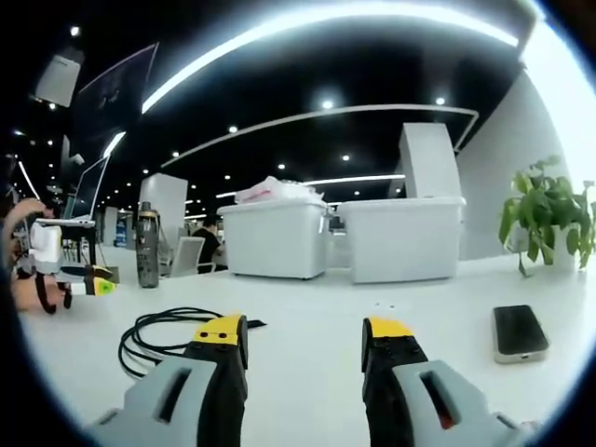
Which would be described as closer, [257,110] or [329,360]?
[329,360]

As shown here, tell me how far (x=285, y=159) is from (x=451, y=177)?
3525mm

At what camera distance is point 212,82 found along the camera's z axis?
2.006 meters

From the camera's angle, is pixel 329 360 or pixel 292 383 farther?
pixel 329 360

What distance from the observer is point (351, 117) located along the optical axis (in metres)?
2.978

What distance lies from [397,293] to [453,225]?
0.270m

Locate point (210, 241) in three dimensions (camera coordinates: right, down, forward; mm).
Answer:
(-1449, 259, 2661)

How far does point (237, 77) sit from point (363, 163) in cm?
346.8

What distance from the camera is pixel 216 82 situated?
2.021 meters

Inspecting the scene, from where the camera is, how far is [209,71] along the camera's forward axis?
5.830ft

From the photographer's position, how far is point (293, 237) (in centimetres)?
66.0

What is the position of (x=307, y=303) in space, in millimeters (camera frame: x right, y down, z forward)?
(-2, 174, 410)

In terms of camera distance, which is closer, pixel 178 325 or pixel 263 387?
pixel 263 387

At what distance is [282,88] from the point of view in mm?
2328

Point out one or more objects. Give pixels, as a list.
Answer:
- plant (548, 216)
- phone (518, 331)

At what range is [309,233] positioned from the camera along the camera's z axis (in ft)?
2.155

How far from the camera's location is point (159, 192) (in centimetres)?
375.4

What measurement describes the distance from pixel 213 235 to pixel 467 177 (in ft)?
15.410
